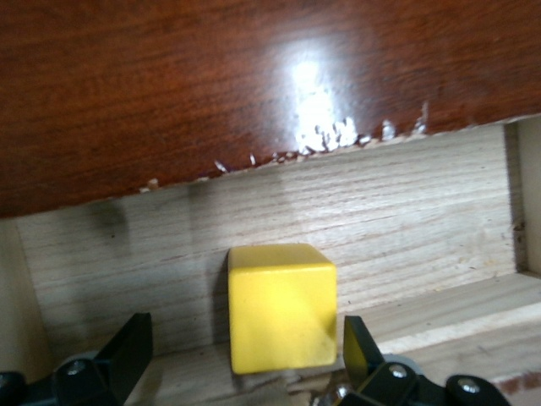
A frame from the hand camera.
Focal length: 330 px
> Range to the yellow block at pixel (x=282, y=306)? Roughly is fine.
15 cm
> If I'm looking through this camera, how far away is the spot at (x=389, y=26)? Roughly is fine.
10 cm
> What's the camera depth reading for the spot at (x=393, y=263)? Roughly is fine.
20 cm
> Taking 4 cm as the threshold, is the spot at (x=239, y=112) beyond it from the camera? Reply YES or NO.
YES
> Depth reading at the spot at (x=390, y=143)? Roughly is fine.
11 cm
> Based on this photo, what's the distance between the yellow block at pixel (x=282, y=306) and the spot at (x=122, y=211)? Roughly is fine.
10 cm
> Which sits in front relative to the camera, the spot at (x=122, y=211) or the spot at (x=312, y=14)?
the spot at (x=312, y=14)
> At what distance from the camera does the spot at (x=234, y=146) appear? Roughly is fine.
10 cm
